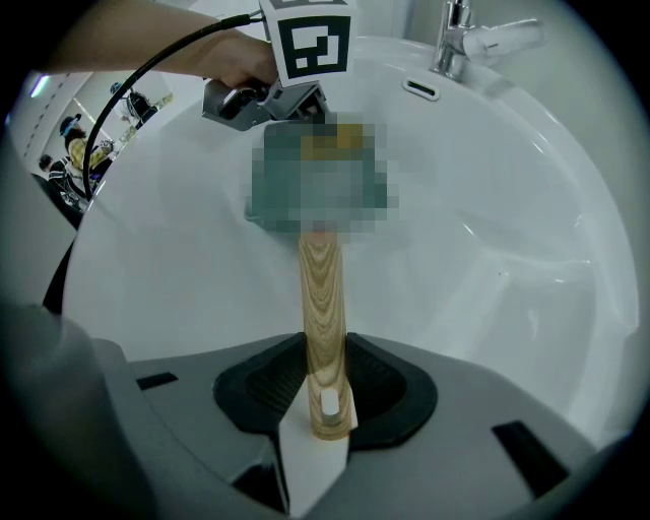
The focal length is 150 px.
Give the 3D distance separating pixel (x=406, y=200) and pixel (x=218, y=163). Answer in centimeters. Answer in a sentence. As the crow flies, pixel (x=406, y=200) to pixel (x=218, y=163) is 33.4 centimeters.
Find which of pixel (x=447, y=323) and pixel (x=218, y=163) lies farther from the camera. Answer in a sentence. Out of pixel (x=447, y=323) and pixel (x=218, y=163), the one further from the camera is pixel (x=218, y=163).
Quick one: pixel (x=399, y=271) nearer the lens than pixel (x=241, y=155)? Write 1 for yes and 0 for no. 1
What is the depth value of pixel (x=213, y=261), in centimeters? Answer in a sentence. The camera sees pixel (x=213, y=261) at a depth of 17.2 centimeters.
